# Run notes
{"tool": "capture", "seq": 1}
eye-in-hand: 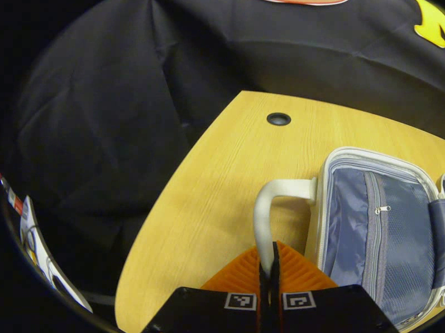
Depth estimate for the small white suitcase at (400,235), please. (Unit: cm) It's about 10.2 centimeters away.
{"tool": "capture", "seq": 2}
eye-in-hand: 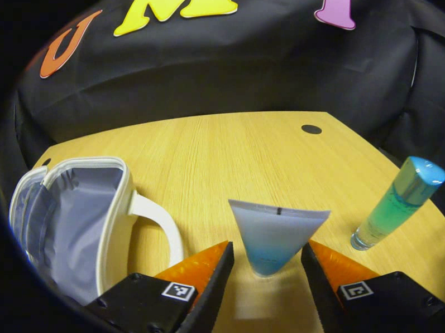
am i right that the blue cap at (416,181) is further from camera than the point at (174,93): no
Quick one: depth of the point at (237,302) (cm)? It's 12.8 centimeters away.
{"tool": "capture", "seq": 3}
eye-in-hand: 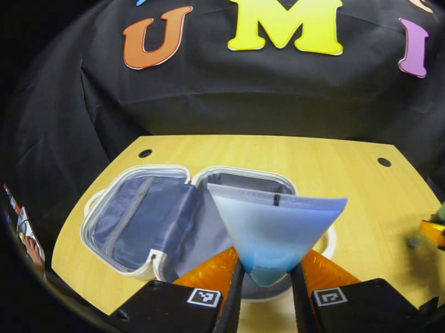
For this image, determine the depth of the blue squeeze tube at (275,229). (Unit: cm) That's 6.9 centimeters.
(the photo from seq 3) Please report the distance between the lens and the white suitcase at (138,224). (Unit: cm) Close to 29.3 centimeters.
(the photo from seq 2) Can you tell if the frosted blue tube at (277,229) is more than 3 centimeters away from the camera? yes
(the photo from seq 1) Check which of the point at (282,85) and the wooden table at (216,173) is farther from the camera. The point at (282,85) is more distant.
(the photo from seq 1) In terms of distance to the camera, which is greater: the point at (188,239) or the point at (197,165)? The point at (197,165) is further.
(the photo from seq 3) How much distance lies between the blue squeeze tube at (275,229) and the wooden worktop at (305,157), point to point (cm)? They're about 47.0 centimeters apart.
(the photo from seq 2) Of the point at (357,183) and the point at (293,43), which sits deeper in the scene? My answer is the point at (293,43).
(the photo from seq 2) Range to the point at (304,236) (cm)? Estimated at 7.7 centimeters.
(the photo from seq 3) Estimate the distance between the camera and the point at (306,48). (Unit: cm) It's roughly 35.5 centimeters from the lens.
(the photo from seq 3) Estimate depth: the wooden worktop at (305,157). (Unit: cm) About 47.8 centimeters.
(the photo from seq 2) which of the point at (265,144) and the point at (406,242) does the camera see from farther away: The point at (265,144) is farther.
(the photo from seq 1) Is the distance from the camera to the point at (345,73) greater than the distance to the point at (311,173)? yes
